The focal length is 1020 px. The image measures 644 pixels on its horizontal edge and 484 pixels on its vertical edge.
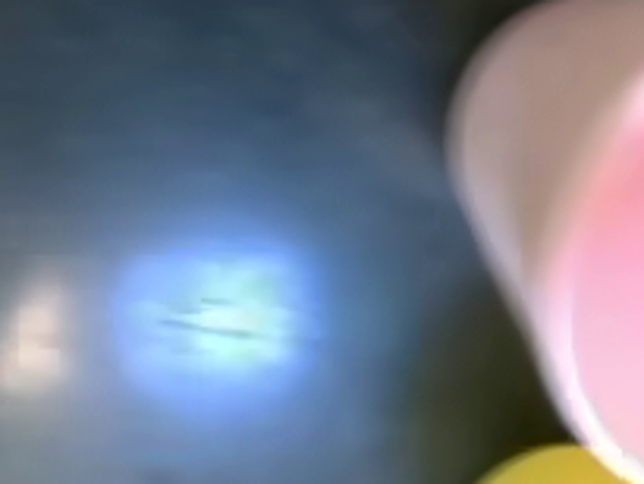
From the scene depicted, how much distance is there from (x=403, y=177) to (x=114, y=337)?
0.221ft

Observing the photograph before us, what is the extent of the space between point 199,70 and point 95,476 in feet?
0.29

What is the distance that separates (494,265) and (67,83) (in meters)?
0.10

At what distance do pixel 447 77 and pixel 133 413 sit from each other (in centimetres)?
9.5

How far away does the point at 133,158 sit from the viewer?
0.655 ft

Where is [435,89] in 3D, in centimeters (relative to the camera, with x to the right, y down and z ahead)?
(2.4, -3.2, 20.9)

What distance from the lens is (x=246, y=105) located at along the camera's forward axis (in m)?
0.20

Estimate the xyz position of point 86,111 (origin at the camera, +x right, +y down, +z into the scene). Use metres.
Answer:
(-0.044, -0.025, 0.195)

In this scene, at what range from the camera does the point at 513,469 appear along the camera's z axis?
23.4 centimetres

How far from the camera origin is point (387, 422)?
0.23 metres

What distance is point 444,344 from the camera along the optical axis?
22.8 cm

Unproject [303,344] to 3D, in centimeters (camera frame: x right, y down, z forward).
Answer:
(-0.3, 2.2, 21.9)

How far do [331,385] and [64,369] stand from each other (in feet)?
0.18

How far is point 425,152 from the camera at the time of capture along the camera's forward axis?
212 mm

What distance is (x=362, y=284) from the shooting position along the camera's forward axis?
0.22 metres

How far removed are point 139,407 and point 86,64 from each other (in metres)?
0.07

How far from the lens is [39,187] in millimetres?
197

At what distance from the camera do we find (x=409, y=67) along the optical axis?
0.21m
